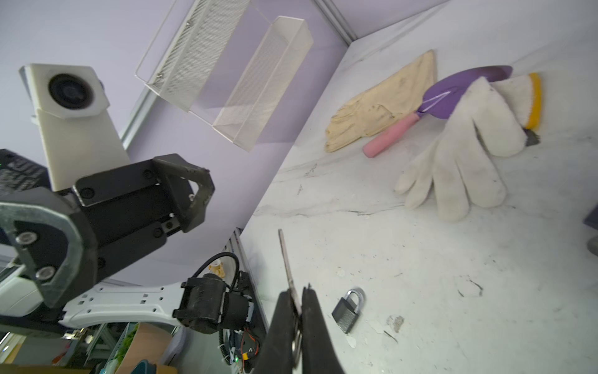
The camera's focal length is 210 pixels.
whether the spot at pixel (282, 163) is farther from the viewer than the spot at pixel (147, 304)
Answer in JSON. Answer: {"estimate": true}
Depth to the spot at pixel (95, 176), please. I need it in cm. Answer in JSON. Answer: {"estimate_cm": 15.2}
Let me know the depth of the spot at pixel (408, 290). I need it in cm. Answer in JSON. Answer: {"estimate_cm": 25.5}
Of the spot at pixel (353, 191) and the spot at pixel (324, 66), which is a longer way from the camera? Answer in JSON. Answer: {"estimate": "spot at pixel (324, 66)"}
